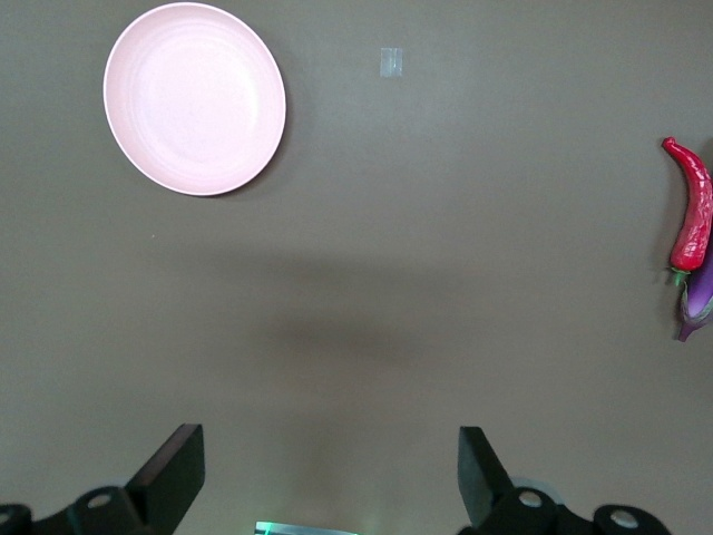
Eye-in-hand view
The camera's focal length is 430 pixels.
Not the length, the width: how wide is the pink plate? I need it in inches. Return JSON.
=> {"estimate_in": 7.9}
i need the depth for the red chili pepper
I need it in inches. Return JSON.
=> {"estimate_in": 20.1}
